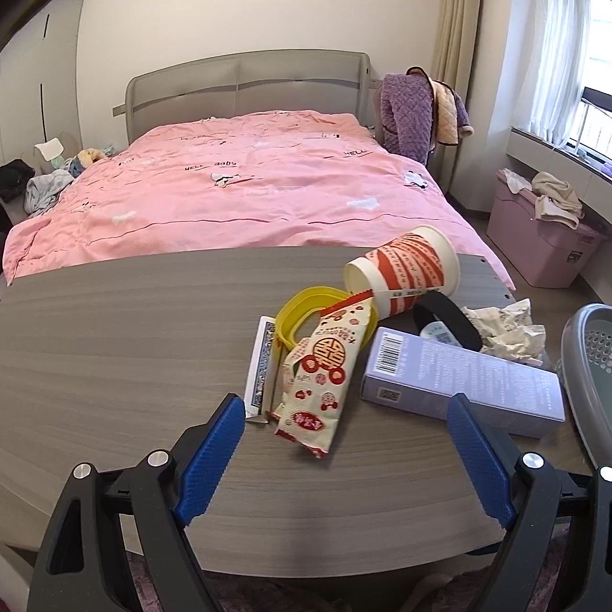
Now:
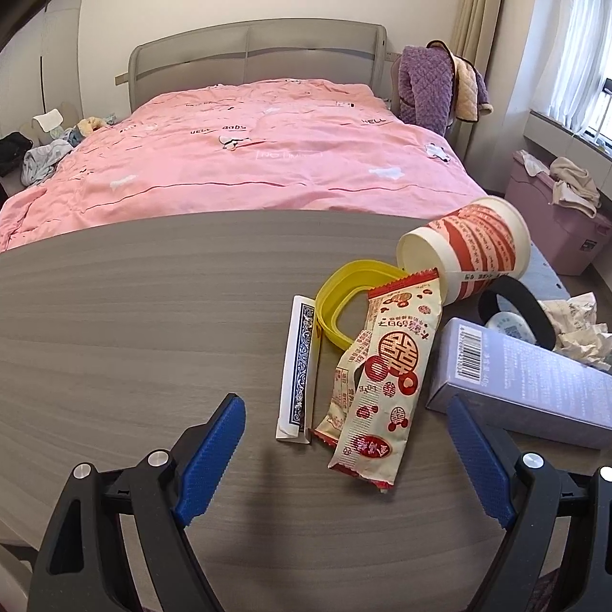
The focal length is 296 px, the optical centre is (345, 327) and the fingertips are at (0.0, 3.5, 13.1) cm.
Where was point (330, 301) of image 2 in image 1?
[289, 319]
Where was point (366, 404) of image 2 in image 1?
[302, 389]
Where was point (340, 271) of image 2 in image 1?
[297, 296]
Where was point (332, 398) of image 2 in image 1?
[283, 388]
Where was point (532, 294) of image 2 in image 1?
[455, 304]
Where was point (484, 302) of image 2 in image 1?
[418, 315]
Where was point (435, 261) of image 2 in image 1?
[367, 283]
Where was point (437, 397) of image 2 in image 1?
[365, 389]
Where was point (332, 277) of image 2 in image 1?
[291, 301]
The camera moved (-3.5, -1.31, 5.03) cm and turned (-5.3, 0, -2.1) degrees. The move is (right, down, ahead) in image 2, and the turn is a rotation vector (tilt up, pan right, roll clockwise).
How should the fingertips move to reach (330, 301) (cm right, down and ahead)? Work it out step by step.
Same point in image 1: (289, 319)
Lens distortion: small
With the camera's turn undone = (289, 319) rotated by (5.3, 0, 2.1) degrees = (289, 289)
Shift in x = 289 − 330 = -41 px
Pixels from centre = 289 − 345 = -56 px
Depth = (focal length × move right − pixels from centre × move ahead) ÷ shift = (296 × (-3.5) − (-56) × 5.03) ÷ (-41) = (-1036 − (-281.68)) ÷ (-41) = -754.32 ÷ (-41) = 18.4 cm
Right of the camera = (x − centre x) × depth ÷ focal length = (330 − 345) × 18.4 ÷ 296 = -0.9 cm
Down from the camera = (y − centre y) × depth ÷ focal length = (301 − 327) × 18.4 ÷ 296 = -1.6 cm
From the fingertips = (right, down, depth) − fingertips = (-0.9, -1.6, 18.4) − (0.0, 3.5, 13.1) = (-0.9, -5.1, 5.3) cm
Between the fingers? no
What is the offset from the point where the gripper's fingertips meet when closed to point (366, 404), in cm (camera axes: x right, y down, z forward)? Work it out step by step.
Same point in image 1: (302, 389)
Lens distortion: small
With the camera's turn undone = (302, 389) rotated by (5.3, 0, 2.1) degrees = (301, 359)
Shift in x = 301 − 366 = -65 px
Pixels from centre = 301 − 345 = -44 px
Depth = (focal length × move right − pixels from centre × move ahead) ÷ shift = (296 × (-3.5) − (-44) × 5.03) ÷ (-65) = (-1036 − (-221.32)) ÷ (-65) = -814.68 ÷ (-65) = 12.5 cm
Right of the camera = (x − centre x) × depth ÷ focal length = (366 − 345) × 12.5 ÷ 296 = 0.9 cm
Down from the camera = (y − centre y) × depth ÷ focal length = (404 − 327) × 12.5 ÷ 296 = 3.3 cm
From the fingertips = (right, down, depth) − fingertips = (0.9, 3.3, 12.5) − (0.0, 3.5, 13.1) = (0.9, -0.2, -0.6) cm
Between the fingers? yes
